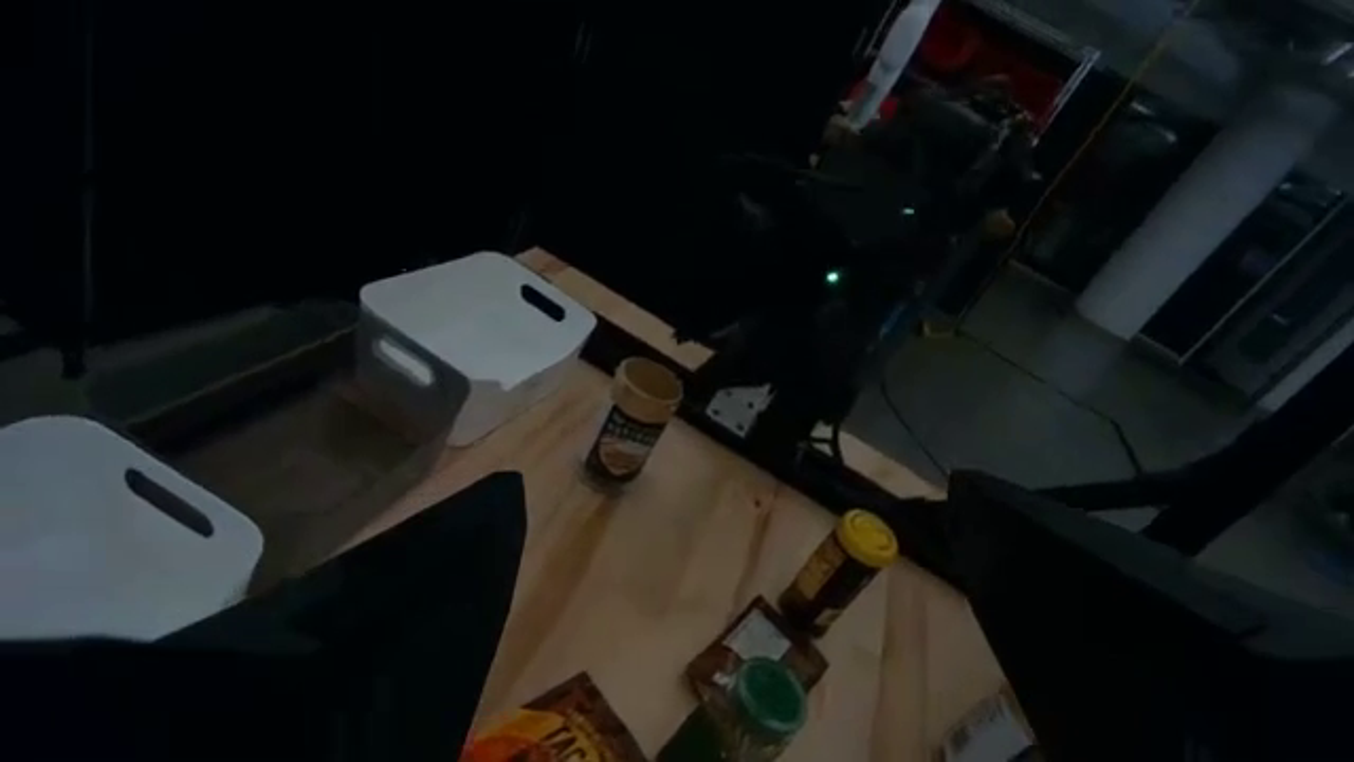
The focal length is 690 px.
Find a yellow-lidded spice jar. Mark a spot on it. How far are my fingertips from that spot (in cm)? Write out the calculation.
Where the fingertips would meet: at (745, 507), depth ≈ 11.0 cm
Yellow-lidded spice jar: at (857, 549), depth ≈ 52.6 cm
Forward = object depth - fingertip depth = 52.6 - 11.0 = 41.6 cm
Right of the fingertips ≈ 12.6 cm
Down from the fingertips ≈ 10.5 cm
Straight-line distance = √(forward² + right² + down²) = √(41.6² + 12.6² + 10.5²) = 44.7 cm
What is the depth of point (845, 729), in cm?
51.6
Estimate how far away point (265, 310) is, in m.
1.90
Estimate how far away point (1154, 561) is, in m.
0.07
